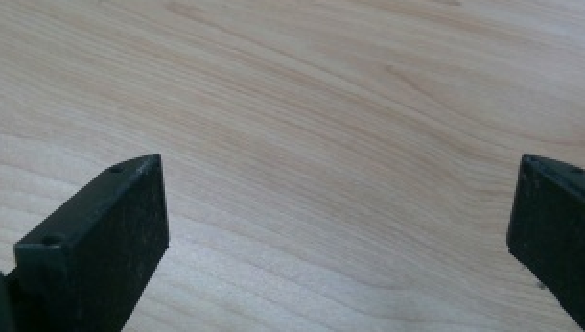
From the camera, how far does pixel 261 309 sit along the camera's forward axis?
0.480 feet

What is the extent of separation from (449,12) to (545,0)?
0.179 feet

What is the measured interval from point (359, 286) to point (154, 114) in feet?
0.367

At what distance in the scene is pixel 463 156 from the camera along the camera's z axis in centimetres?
17.2

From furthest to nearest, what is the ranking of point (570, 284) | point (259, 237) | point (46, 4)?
point (46, 4) → point (259, 237) → point (570, 284)

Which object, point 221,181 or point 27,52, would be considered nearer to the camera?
point 221,181

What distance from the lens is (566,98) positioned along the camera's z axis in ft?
0.609

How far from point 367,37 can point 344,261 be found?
0.112 meters

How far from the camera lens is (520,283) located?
14.9 centimetres

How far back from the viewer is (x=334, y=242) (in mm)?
156

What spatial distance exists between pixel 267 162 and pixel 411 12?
0.369 ft

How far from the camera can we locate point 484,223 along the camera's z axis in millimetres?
159

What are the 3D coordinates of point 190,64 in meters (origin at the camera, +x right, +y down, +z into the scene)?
(-0.048, -0.048, 0.195)

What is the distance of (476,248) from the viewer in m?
0.155

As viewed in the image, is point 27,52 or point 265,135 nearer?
point 265,135

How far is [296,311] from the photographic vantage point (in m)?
0.146

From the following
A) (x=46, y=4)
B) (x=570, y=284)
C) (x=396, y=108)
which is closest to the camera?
(x=570, y=284)

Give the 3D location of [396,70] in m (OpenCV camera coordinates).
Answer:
(0.049, -0.045, 0.193)

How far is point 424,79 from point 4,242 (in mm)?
185

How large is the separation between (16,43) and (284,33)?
131 millimetres

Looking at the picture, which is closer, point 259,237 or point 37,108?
point 259,237

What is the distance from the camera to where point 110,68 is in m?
0.195

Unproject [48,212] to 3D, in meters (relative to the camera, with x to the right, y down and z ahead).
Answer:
(-0.094, 0.018, 0.163)
